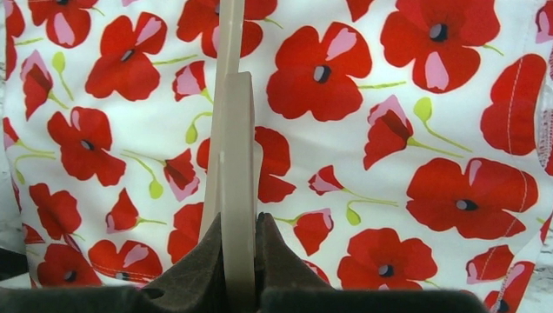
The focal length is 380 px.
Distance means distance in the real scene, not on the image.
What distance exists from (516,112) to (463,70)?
0.121 feet

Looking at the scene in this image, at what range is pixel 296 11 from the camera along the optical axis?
225 millimetres

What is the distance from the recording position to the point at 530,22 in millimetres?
204

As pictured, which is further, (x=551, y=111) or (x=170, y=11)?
(x=170, y=11)

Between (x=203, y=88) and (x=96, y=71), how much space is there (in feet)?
0.267

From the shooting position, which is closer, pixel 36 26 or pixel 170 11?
pixel 170 11

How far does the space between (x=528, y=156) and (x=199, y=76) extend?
200mm

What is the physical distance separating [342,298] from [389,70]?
20.5 cm

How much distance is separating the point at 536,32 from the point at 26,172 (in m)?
0.357

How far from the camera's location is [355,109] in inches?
8.89

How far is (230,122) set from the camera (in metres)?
0.090

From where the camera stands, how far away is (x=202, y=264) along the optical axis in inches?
3.53

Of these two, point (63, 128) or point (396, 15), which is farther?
point (63, 128)

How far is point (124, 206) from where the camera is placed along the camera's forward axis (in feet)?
0.889

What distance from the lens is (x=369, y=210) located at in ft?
0.769

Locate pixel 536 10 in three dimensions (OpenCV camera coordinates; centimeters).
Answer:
(13.5, -7.6, 20.3)

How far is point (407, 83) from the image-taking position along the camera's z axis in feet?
0.719

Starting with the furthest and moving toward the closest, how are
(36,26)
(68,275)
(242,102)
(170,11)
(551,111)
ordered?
(68,275) > (36,26) > (170,11) > (551,111) > (242,102)

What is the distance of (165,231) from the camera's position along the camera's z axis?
265 mm

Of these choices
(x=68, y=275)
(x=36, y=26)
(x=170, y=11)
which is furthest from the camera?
(x=68, y=275)

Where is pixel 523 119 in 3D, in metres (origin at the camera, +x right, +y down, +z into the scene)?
(0.136, -0.020, 0.213)

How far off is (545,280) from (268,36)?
0.730ft

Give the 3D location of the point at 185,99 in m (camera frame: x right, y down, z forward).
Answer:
(-0.060, -0.037, 0.247)
